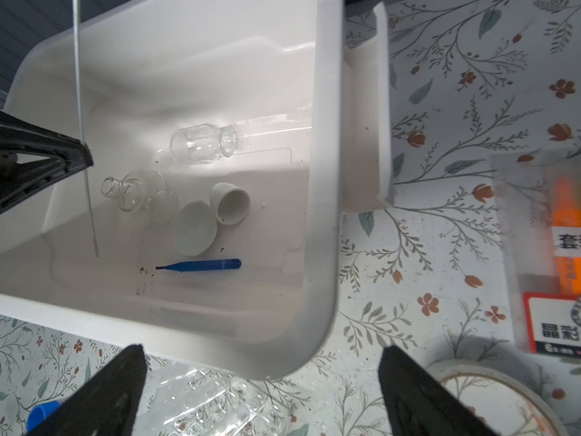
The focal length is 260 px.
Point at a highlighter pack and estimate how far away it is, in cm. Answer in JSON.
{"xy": [570, 198], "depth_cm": 19.6}
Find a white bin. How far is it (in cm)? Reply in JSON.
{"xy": [195, 55], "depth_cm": 24.1}
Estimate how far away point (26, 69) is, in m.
0.264
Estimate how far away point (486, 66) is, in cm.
25.4
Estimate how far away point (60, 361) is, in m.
0.383
